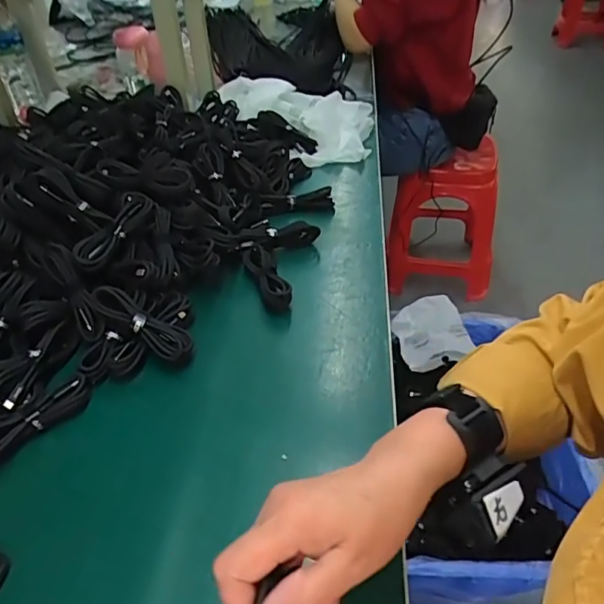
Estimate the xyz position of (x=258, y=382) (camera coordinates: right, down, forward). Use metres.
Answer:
(-0.044, 0.081, 0.518)

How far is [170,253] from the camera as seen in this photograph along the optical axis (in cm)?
57.5

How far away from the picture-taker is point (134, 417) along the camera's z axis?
0.49 m

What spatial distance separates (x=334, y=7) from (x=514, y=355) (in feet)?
3.42

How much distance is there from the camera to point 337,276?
0.60 meters

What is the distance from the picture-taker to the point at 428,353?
3.769ft

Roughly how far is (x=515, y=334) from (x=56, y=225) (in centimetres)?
46.6

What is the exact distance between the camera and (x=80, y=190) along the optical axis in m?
0.56

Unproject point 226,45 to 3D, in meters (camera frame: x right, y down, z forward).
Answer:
(-0.176, -0.597, 1.190)

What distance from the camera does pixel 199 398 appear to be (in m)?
0.51

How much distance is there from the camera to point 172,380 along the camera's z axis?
0.51 m

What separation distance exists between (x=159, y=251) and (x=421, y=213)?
1324mm

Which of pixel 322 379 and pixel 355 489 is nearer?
pixel 355 489

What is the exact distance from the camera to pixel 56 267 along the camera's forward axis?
523 millimetres

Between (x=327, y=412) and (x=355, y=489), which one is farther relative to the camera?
(x=327, y=412)

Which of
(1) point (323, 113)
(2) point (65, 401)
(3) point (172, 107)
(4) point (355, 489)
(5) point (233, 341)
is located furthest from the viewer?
(1) point (323, 113)

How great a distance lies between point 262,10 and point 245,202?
1060 mm

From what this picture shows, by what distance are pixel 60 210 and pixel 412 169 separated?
3.399 ft

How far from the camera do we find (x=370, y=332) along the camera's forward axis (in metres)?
0.53

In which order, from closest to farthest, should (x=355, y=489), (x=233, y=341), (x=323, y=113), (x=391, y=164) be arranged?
(x=355, y=489), (x=233, y=341), (x=323, y=113), (x=391, y=164)

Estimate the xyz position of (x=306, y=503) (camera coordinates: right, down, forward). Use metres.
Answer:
(0.003, 0.106, 0.270)

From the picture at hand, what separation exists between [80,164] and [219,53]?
68.8 cm

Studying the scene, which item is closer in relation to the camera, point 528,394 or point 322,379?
point 528,394
